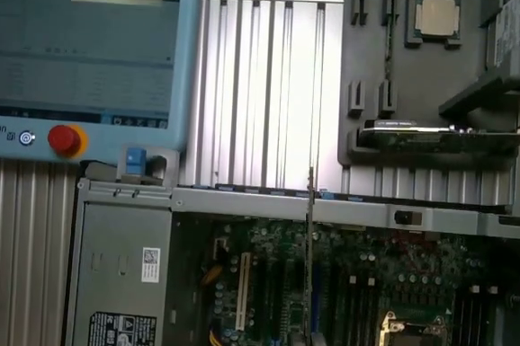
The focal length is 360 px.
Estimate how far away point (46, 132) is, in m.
0.393
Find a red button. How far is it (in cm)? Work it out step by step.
Location: (65, 140)
Edge pixels: (64, 125), (64, 155)
Size in pixels = 155 − 125 = 30 px
True size ≈ 3.2 cm
Distance from the camera = focal length × true size ÷ size in pixels = 360 × 3.2 ÷ 30 = 38.4 cm
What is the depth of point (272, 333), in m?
0.402
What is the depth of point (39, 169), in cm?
42.9
